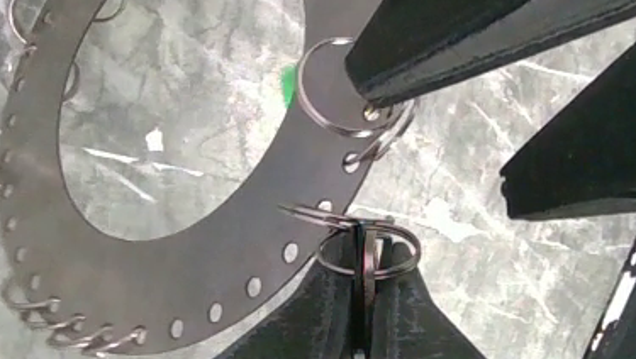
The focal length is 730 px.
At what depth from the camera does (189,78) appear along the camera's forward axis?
0.264 meters

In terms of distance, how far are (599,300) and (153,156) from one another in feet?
0.817

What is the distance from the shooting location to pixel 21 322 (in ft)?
0.900

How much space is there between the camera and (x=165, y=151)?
0.887ft

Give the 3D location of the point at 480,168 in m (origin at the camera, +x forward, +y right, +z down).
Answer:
(0.323, 0.074, -0.005)

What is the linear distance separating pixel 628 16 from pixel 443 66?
0.028 metres

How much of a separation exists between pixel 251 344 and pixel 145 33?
0.600 ft

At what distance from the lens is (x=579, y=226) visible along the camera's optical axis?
0.357m

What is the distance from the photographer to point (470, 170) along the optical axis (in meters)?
0.322

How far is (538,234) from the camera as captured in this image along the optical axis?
34.9cm

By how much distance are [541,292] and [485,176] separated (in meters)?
0.080

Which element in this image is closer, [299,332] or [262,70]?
[299,332]

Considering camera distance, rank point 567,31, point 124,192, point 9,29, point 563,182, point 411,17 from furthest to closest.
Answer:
point 124,192 → point 9,29 → point 563,182 → point 411,17 → point 567,31

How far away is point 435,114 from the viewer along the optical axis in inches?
12.00

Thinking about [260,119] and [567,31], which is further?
[260,119]

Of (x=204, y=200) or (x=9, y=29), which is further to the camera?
(x=204, y=200)

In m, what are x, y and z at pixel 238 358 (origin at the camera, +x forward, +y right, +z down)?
(0.088, -0.009, 0.021)

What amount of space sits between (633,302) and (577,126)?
0.293m

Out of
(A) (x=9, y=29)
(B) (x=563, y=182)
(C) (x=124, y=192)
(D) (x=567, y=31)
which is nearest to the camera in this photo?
(D) (x=567, y=31)

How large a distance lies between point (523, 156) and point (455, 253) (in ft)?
0.633

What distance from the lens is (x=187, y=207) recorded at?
0.281 m

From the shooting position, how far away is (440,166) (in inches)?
12.39

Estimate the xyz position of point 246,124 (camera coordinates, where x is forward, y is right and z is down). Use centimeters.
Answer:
(27.8, -2.6, -2.1)
